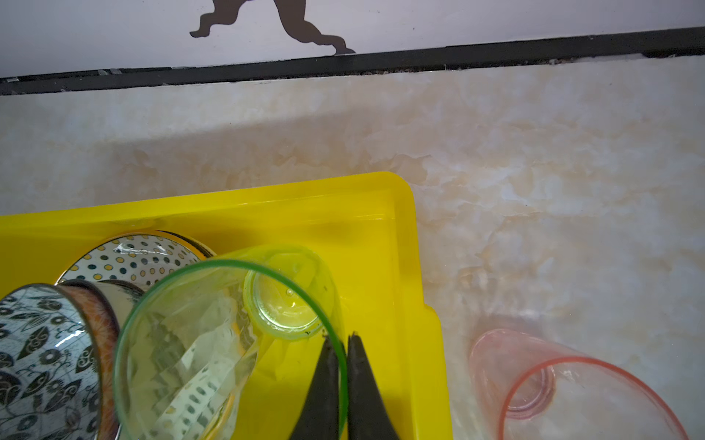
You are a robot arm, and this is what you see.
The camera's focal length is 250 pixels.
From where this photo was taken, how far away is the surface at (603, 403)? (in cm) approx. 19.4 centimeters
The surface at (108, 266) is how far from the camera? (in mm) approx. 243 millimeters
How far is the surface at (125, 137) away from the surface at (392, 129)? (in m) approx. 0.343 meters
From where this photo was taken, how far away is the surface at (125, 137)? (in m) approx. 0.325 meters
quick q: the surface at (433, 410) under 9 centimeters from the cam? no
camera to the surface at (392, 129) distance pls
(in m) approx. 0.259 meters
